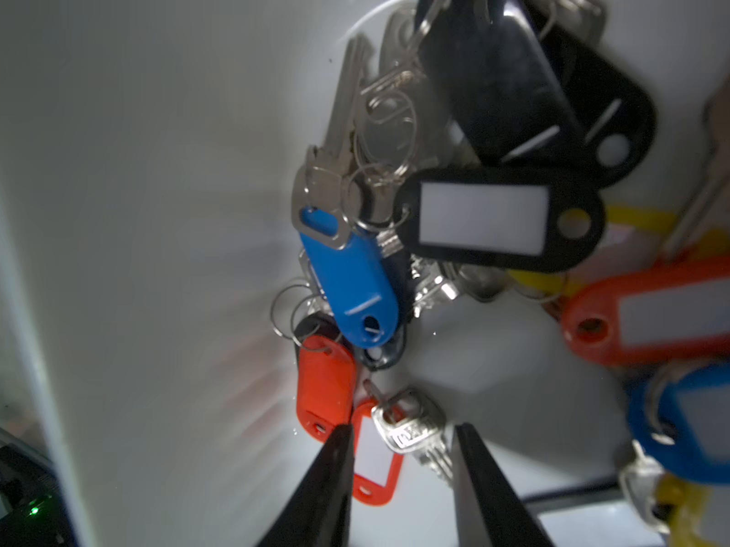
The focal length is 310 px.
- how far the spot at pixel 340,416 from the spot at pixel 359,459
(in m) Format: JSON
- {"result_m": 0.023}
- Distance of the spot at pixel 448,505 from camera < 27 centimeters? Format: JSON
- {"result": true}
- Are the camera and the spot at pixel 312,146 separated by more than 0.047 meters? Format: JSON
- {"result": true}
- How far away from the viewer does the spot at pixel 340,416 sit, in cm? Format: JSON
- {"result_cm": 11.3}
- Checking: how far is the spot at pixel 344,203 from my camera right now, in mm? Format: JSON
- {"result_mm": 88}
